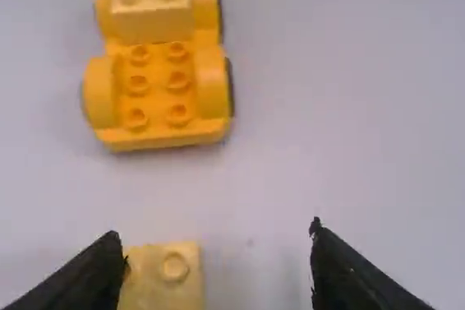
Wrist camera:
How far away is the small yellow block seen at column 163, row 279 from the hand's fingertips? 2.3 centimeters
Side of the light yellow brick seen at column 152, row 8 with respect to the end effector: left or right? Left
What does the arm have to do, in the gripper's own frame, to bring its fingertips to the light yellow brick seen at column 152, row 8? Left: 2.6 centimeters; up: 6.0 centimeters; forward: 6.8 centimeters
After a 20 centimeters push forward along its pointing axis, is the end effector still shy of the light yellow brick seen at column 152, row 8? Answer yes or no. No
